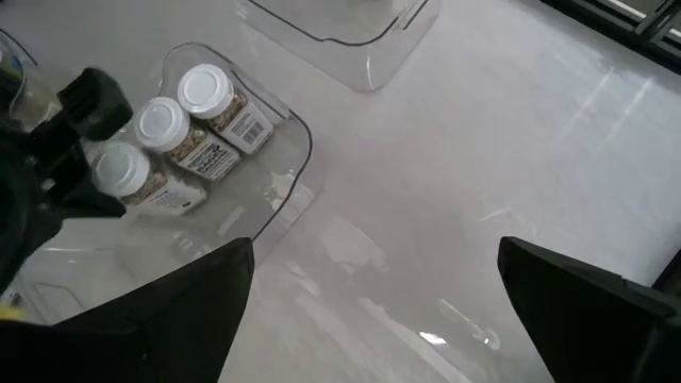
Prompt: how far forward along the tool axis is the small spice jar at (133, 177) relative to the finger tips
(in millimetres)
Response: 174 millimetres.

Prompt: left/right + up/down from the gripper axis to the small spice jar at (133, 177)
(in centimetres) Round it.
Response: 19 centimetres left, 3 centimetres down.

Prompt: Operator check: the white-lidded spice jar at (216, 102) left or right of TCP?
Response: Left.

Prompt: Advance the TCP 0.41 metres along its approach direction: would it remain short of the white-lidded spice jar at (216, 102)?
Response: No.

